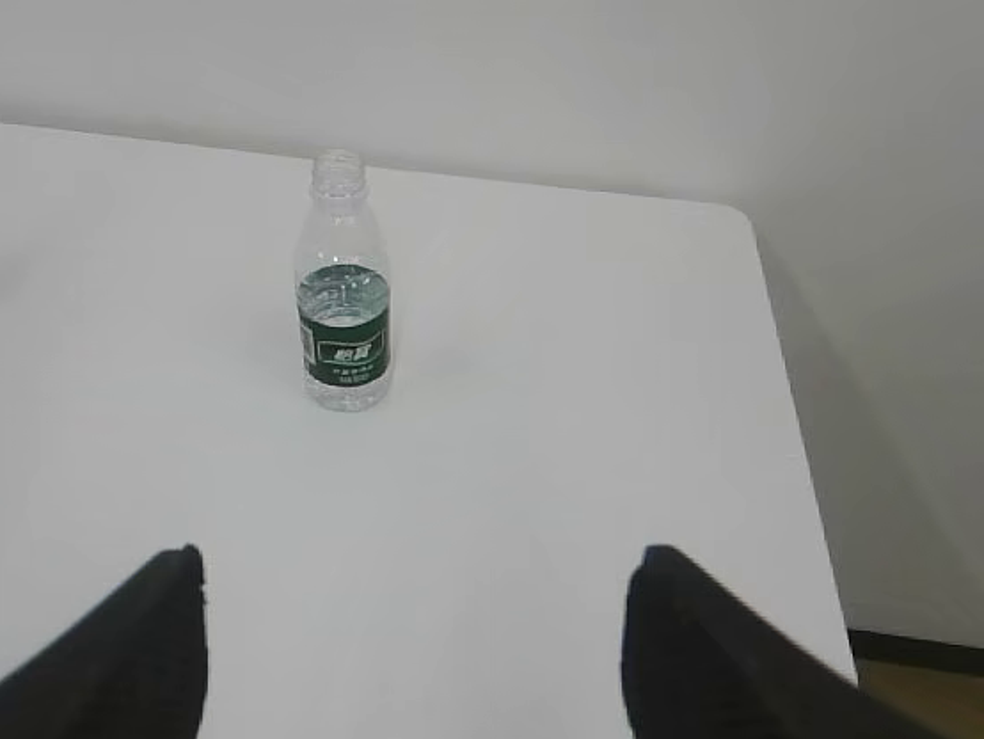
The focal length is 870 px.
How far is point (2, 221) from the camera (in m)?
0.701
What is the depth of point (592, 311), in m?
0.671
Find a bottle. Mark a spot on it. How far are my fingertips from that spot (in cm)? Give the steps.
Where the fingertips would meet: pixel (411, 578), depth: about 12.1 cm
Bottle: pixel (341, 262), depth: about 50.7 cm
Forward = object depth - fingertip depth = 50.7 - 12.1 = 38.6 cm
Right of the fingertips: about -4.4 cm
Down from the fingertips: about -10.3 cm
Straight-line distance = sqrt(forward^2 + right^2 + down^2) = sqrt(38.6^2 + (-4.4)^2 + (-10.3)^2) = 40.2 cm
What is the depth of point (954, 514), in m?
1.045
